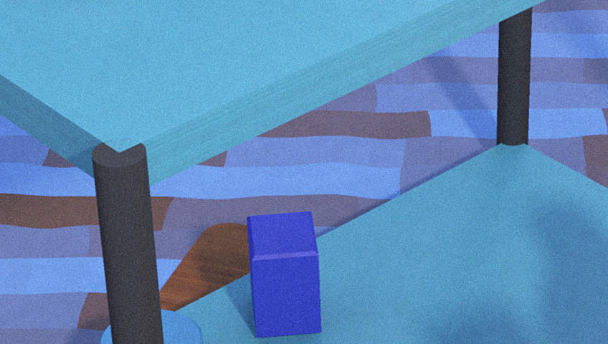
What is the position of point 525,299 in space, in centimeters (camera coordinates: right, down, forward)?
(9.7, 5.6, 87.5)

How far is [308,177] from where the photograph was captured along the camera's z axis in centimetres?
99.4

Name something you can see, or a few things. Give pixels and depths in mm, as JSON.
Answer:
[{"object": "block", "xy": [284, 274], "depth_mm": 840}]

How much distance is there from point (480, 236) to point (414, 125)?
0.13m

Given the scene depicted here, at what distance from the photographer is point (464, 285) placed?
885 millimetres

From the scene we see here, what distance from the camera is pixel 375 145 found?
1.02m

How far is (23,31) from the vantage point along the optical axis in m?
0.64

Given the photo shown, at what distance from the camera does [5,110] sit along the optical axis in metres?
0.62

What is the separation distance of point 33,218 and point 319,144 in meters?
0.15

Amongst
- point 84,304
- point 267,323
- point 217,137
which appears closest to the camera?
point 217,137

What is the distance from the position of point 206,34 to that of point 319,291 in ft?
0.78

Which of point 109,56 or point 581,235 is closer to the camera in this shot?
point 109,56

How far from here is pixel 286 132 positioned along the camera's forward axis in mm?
1030

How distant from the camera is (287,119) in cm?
61.4

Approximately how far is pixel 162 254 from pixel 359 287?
0.352 ft

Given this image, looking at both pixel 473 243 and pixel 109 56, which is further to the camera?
pixel 473 243

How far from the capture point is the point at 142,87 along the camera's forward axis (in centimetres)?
60.4

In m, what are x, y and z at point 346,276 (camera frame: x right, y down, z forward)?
(0.019, 0.047, 0.894)
